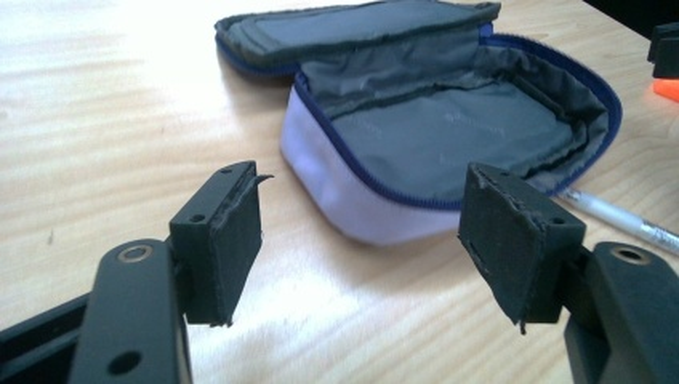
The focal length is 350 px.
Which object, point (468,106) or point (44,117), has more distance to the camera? Point (468,106)
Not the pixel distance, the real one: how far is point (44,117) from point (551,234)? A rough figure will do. 25 centimeters
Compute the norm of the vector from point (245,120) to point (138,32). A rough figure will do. 12 centimeters
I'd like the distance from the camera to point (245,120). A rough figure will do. 22 centimeters
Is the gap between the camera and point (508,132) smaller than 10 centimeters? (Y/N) N
